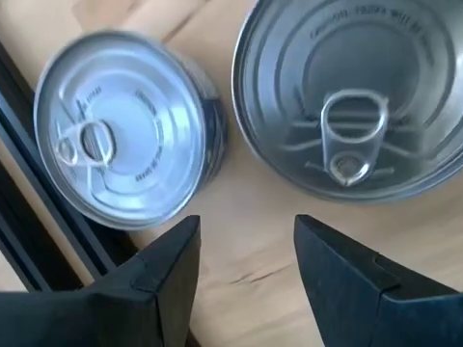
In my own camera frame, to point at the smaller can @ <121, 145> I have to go up.
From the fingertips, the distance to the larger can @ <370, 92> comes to 6.0 cm.
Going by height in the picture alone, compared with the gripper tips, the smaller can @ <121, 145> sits higher.
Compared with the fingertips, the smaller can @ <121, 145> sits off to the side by 5.4 cm left.
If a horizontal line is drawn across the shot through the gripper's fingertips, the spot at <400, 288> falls below it.
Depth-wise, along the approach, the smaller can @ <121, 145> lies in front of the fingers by 3.4 cm.
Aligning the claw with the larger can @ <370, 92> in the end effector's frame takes 3.7 cm right and 4.7 cm up.
